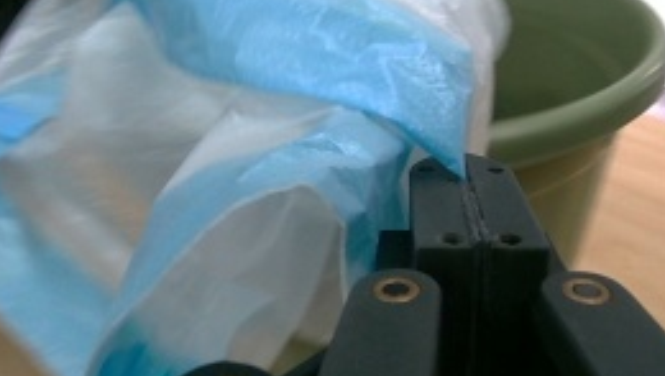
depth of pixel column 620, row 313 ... 6 centimeters
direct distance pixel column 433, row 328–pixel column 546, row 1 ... 25 centimeters
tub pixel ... column 584, row 42
